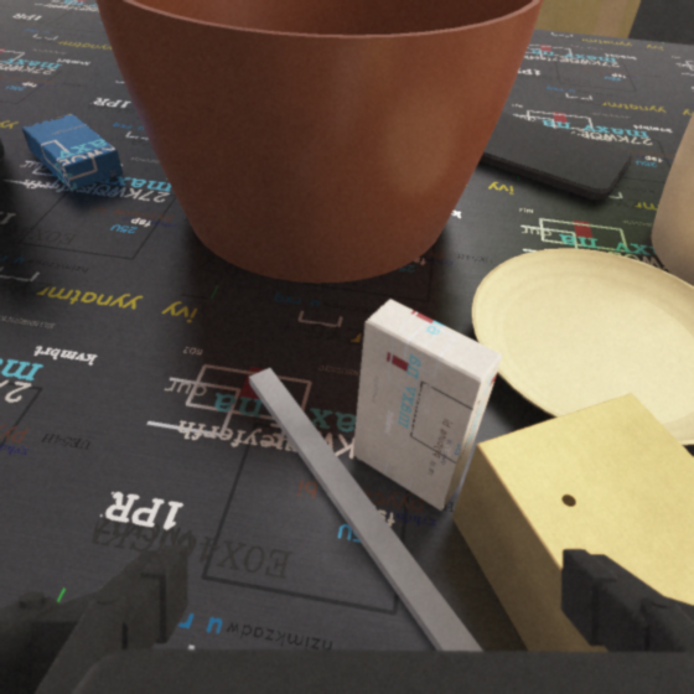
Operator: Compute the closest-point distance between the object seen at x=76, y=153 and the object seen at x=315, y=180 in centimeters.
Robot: 4.5
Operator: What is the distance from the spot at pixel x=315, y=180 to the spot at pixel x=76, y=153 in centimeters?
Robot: 20.3
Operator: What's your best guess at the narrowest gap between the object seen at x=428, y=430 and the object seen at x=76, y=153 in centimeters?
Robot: 26.1
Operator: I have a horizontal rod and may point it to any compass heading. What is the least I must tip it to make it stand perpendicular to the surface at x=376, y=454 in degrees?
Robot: 0
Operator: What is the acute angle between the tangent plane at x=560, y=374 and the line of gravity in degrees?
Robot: 90
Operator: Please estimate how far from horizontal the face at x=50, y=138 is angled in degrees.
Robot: 0
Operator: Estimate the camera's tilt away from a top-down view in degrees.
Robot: 45
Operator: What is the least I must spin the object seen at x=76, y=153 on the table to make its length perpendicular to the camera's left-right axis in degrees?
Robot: 45
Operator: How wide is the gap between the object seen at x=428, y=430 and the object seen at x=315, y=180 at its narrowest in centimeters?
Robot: 8.3
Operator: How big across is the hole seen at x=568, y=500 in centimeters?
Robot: 0.4
